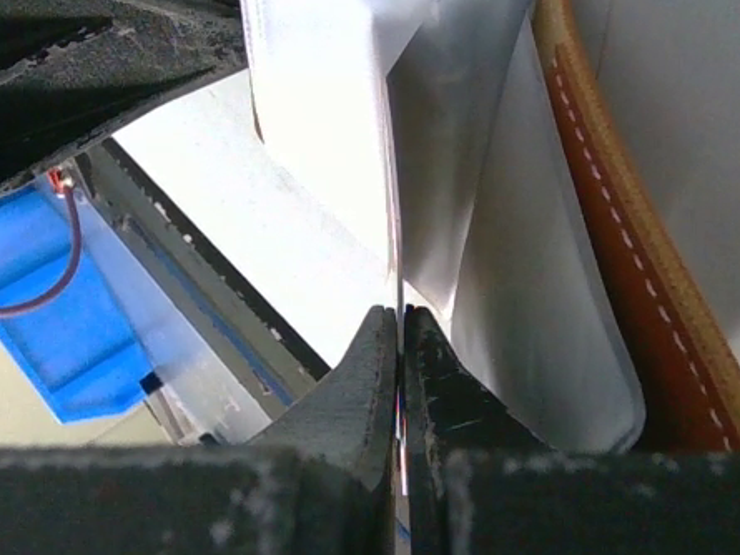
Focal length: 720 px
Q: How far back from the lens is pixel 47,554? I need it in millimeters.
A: 33
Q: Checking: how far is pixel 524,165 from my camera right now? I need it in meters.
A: 0.113
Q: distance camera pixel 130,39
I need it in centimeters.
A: 16.0
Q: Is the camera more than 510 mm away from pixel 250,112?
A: no
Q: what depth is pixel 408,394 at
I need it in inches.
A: 4.0
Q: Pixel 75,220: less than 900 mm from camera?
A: yes
